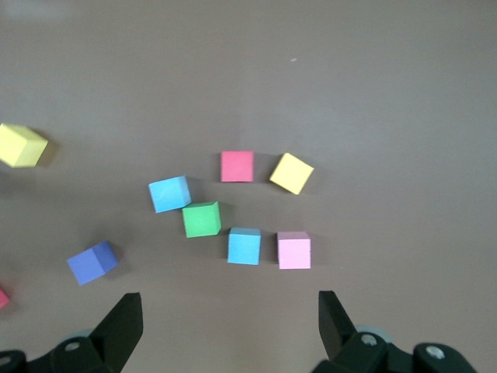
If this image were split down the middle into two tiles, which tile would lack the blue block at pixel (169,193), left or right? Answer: Right.
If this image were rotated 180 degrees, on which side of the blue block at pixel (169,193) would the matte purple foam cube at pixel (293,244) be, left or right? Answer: Left.
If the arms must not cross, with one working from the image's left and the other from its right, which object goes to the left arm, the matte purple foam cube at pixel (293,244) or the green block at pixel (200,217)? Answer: The green block.
